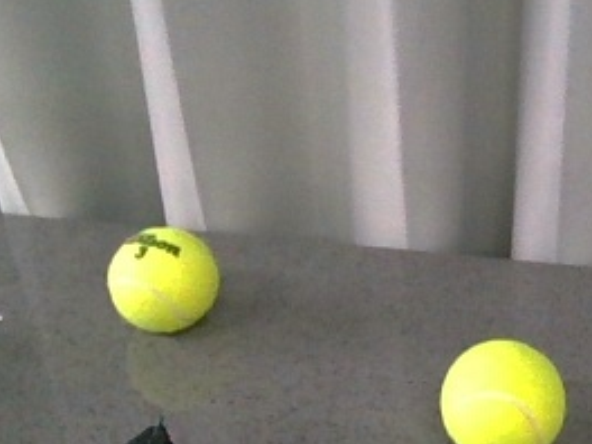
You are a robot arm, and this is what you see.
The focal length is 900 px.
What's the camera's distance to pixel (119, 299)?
Approx. 0.598 metres.
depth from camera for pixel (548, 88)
Approx. 0.594 metres.
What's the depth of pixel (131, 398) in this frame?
Approx. 0.561 metres.
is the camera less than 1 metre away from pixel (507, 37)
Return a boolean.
True
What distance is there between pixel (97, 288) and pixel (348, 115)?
Approx. 0.221 metres.
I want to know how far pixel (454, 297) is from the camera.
Approx. 0.632 metres.
